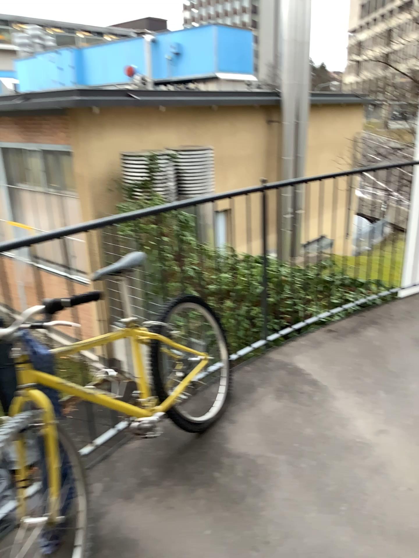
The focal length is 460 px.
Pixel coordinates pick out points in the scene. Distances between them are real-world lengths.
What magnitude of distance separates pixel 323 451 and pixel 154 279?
3.48 feet

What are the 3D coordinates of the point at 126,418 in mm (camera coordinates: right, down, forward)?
(-317, 563, 1780)

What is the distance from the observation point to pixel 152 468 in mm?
1918

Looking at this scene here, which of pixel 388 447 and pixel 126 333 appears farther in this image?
pixel 388 447

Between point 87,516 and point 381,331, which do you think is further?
point 381,331

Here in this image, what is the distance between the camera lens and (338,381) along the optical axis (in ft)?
8.24

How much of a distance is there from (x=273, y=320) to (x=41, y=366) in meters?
1.74

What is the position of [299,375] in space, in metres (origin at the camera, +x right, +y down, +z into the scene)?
(0.51, 0.57, 2.58)

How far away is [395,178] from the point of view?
3.34 m

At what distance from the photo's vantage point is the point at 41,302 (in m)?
1.32

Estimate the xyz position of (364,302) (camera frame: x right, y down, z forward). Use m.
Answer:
(1.09, 0.21, 3.24)

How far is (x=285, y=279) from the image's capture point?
2936mm

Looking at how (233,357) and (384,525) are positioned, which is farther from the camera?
(233,357)

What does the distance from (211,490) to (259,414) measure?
0.53 metres

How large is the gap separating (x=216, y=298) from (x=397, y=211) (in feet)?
5.43

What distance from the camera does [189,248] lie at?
7.64ft

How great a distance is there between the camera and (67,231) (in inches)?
71.4

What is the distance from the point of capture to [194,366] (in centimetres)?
217

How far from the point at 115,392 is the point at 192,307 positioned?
1.91 ft

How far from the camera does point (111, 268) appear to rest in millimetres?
1868

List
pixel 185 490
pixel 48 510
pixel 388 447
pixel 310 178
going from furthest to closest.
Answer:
1. pixel 310 178
2. pixel 388 447
3. pixel 185 490
4. pixel 48 510

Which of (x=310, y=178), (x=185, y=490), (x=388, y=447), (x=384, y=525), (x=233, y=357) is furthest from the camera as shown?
(x=310, y=178)

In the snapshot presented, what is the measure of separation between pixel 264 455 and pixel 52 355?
3.35 ft
